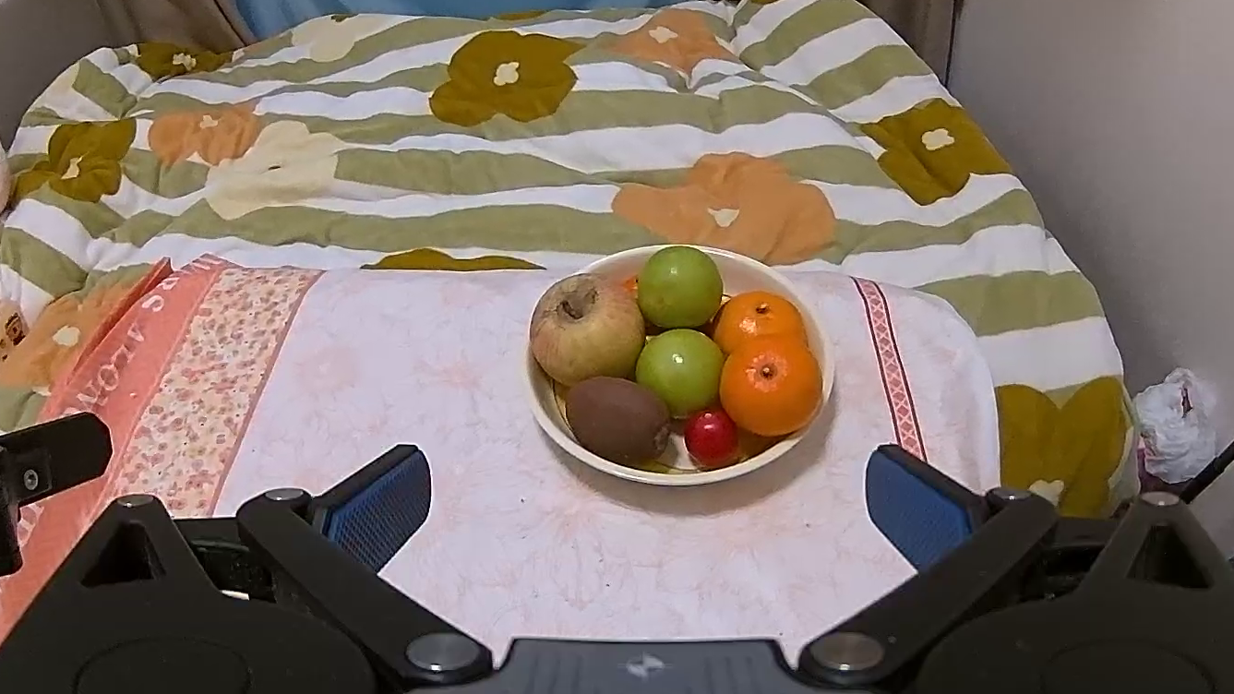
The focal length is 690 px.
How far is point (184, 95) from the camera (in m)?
1.15
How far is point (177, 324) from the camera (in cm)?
51.0
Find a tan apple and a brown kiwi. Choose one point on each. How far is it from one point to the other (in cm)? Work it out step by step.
Tan apple: pixel (585, 331), depth: about 41.7 cm
Brown kiwi: pixel (616, 419), depth: about 39.0 cm
Gap across the image: about 5.3 cm
Depth gap = 41.7 - 39.0 = 2.7 cm
Total distance = sqrt(gap across the image^2 + depth gap^2) = sqrt(5.3^2 + 2.7^2) = 5.9 cm
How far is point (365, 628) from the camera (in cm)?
6.0
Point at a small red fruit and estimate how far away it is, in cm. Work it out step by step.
Location: (711, 433)
Edges: (703, 412), (723, 467)
Apparent span = sqrt((723 - 703)^2 + (467 - 412)^2) = 59 px
Actual span: about 3.6 cm
Distance from the camera = focal length * actual span / apparent span = 690 * 3.6 / 59 = 42.1 cm
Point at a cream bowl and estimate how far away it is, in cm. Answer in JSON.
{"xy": [808, 312], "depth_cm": 46.5}
